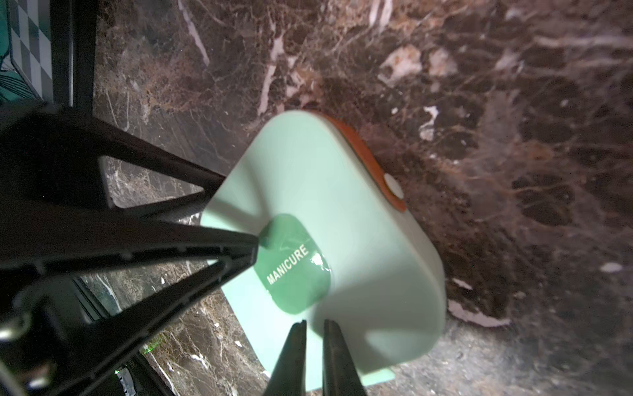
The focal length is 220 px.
Camera-to-surface at [134, 157] range?
Options: 4.2 inches | 6.1 inches
4.2 inches
How far does the camera sit from the snap near [393, 185]?
Options: 1.8 inches | 3.6 inches | 0.9 inches | 0.4 inches
3.6 inches
Say the depth of the badge near [294, 263].
Options: 15.1 inches | 4.0 inches | 9.7 inches | 6.2 inches
4.0 inches
how far away is the surface at [558, 288] from the snap near [393, 185]
Options: 1.6 inches | 0.9 inches | 2.6 inches | 4.4 inches
2.6 inches
Is it the surface at [233, 99] or the surface at [331, 145] that's closer to the camera?
Options: the surface at [331, 145] | the surface at [233, 99]
the surface at [331, 145]
